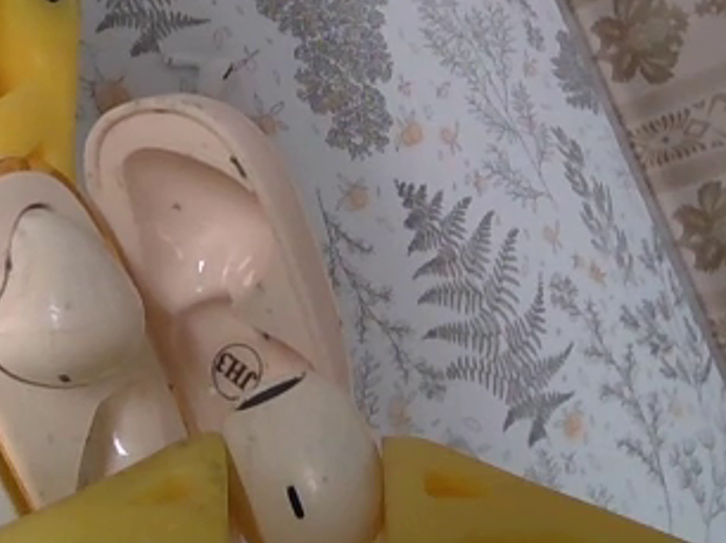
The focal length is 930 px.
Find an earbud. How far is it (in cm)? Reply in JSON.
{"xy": [65, 323], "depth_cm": 8.8}
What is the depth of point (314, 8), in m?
0.502
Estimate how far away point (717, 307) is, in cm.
63.4
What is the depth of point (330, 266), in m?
0.453
